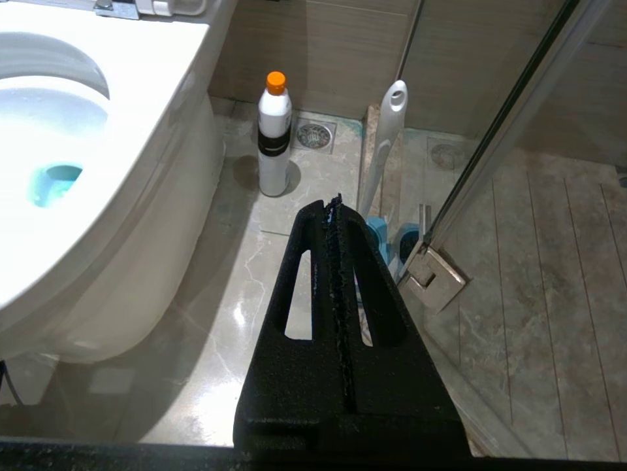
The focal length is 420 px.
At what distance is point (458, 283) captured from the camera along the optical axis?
0.41 meters

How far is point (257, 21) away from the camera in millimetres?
847

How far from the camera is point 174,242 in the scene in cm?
71.6

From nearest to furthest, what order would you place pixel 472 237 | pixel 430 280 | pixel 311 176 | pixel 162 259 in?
1. pixel 472 237
2. pixel 430 280
3. pixel 162 259
4. pixel 311 176

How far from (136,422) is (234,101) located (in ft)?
2.43

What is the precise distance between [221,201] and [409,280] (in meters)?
0.51

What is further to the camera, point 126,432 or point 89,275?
point 126,432

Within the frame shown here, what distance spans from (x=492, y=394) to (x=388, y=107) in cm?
48.1

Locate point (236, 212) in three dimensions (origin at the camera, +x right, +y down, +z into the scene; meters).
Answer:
(-0.161, -0.048, 0.863)

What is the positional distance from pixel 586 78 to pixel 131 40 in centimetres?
47.3

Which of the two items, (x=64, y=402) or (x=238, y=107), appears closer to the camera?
(x=64, y=402)

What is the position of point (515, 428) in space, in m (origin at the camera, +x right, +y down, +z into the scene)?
(0.299, 0.287, 0.646)

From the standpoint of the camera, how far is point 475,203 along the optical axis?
35.2 cm

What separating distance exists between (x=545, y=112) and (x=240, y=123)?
0.82m

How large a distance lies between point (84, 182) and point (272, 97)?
0.39 metres

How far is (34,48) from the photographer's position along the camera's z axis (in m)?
0.49

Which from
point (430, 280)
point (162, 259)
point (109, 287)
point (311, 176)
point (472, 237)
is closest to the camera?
point (472, 237)

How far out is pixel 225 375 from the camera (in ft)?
2.28

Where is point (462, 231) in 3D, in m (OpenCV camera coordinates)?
(0.129, -0.004, 0.379)

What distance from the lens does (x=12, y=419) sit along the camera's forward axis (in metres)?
0.63

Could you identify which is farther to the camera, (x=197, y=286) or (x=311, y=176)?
(x=311, y=176)

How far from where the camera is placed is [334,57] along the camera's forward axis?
0.90 meters

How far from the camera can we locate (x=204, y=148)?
78.6 centimetres
